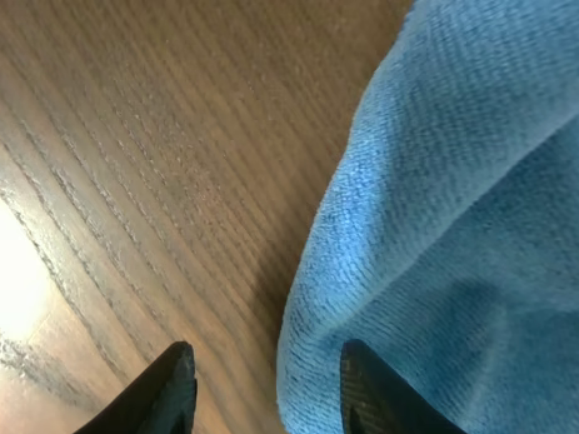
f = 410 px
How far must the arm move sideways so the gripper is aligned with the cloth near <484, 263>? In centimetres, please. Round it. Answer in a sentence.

Taken left-right from the claw, the cloth near <484, 263> is located 8 cm right.

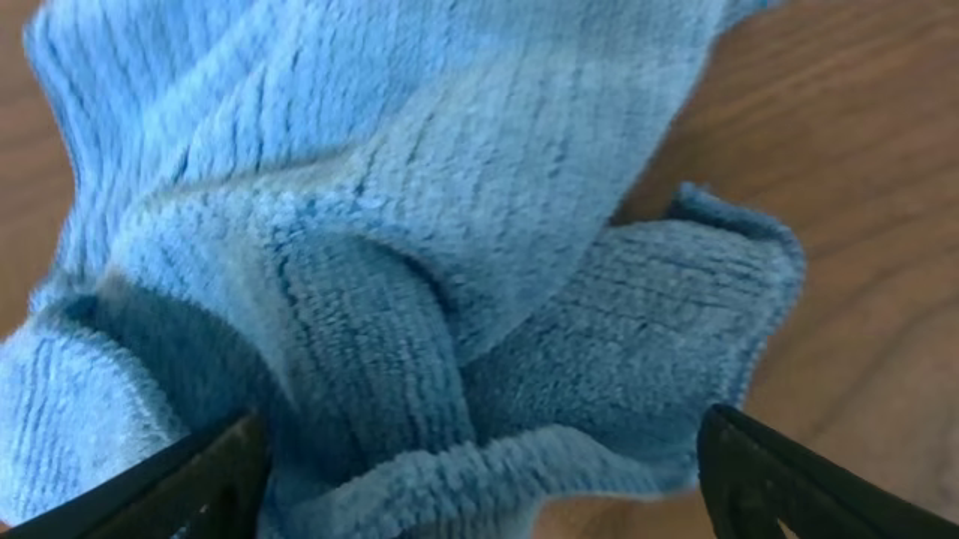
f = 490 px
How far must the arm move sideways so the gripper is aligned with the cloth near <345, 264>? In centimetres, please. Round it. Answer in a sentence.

Taken left-right from the claw, the cloth near <345, 264> is located 3 cm left.

